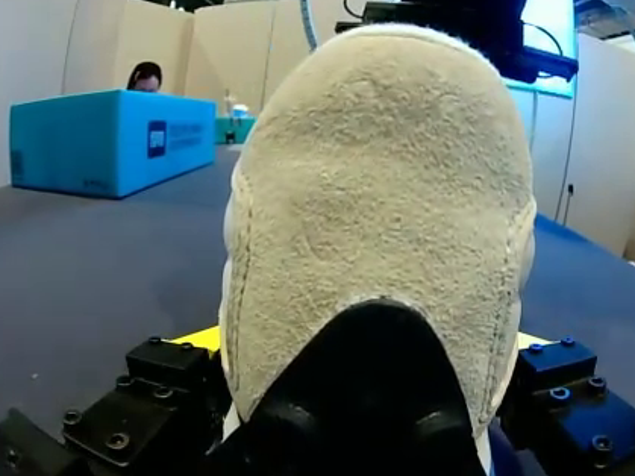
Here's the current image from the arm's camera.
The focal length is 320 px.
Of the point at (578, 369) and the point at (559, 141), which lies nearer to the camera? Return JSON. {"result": "point at (578, 369)"}
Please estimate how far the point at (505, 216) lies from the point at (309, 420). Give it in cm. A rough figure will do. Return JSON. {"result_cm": 5}
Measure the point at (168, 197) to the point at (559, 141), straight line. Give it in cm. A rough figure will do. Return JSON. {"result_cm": 243}
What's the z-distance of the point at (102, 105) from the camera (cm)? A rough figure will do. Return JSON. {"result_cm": 32}
